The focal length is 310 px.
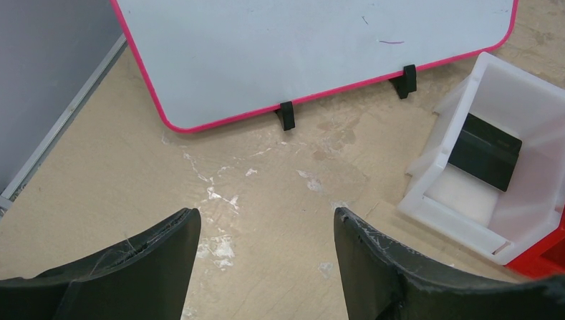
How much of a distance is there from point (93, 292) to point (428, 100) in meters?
0.406

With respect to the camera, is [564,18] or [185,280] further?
[564,18]

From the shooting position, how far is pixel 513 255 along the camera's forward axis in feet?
0.974

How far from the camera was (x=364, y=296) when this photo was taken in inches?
3.82

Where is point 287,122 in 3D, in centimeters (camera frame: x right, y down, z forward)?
(0.6, -4.2, 34.5)

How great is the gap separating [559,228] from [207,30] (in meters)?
0.369

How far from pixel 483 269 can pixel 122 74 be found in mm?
478

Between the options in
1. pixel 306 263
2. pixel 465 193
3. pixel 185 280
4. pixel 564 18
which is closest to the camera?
pixel 185 280

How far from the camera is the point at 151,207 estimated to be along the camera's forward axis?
0.337 m

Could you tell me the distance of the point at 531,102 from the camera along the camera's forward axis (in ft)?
1.076

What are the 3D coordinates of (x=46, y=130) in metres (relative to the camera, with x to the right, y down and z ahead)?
(-0.295, -0.037, 0.381)

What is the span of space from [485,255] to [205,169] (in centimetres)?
31.0

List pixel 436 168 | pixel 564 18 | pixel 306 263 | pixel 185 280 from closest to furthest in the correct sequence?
1. pixel 185 280
2. pixel 436 168
3. pixel 306 263
4. pixel 564 18

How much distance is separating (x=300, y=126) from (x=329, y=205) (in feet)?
0.325

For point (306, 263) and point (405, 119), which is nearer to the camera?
point (306, 263)

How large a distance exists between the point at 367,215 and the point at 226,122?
0.622ft

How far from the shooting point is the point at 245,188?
0.347 metres

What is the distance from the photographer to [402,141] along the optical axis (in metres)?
0.370

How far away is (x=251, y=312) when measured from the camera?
31.2 cm

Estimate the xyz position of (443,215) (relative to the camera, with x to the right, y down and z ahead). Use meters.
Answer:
(0.161, 0.055, 0.305)

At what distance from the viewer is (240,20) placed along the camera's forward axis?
29.8 centimetres

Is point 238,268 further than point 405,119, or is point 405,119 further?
point 405,119

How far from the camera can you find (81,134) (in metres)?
0.355
